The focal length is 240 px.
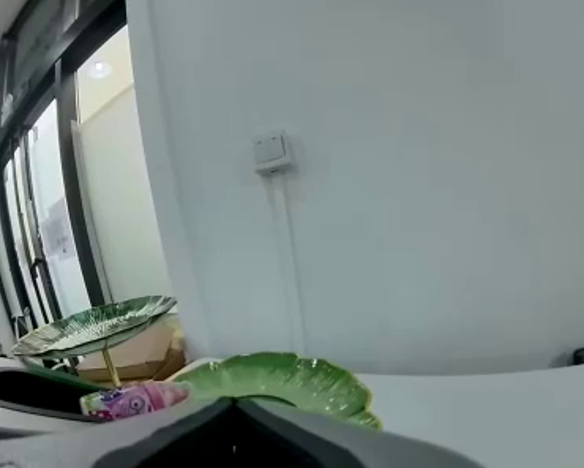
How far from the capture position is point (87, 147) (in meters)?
1.110

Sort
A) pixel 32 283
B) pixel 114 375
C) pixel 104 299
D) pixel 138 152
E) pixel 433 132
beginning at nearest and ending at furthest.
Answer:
pixel 114 375
pixel 433 132
pixel 138 152
pixel 104 299
pixel 32 283

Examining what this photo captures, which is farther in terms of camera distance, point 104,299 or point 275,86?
point 104,299

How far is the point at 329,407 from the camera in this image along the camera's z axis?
0.561 feet

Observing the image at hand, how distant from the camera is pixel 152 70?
1.942ft

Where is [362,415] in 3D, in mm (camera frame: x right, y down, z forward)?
(59, 127, 147)

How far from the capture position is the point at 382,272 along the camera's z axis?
1.739ft

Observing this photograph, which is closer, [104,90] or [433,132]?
[433,132]

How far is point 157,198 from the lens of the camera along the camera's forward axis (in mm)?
610

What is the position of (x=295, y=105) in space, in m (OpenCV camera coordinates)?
(0.018, -0.296, 0.546)

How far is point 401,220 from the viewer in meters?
0.518

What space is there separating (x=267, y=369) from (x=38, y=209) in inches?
86.99

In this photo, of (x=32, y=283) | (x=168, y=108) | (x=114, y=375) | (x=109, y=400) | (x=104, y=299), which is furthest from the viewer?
(x=32, y=283)

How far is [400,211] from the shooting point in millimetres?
518

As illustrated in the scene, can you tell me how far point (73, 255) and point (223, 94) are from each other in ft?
4.685

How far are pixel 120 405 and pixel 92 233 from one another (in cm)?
149.8

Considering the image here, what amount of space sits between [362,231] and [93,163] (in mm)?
1464

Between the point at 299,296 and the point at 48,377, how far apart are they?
52.3cm

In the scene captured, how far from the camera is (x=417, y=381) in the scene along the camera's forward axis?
40.2cm

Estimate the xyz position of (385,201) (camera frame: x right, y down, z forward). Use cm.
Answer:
(20.0, -7.1, 52.3)

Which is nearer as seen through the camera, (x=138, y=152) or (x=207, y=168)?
(x=207, y=168)

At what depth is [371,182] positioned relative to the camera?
0.527 metres

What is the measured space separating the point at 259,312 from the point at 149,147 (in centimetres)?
56.3
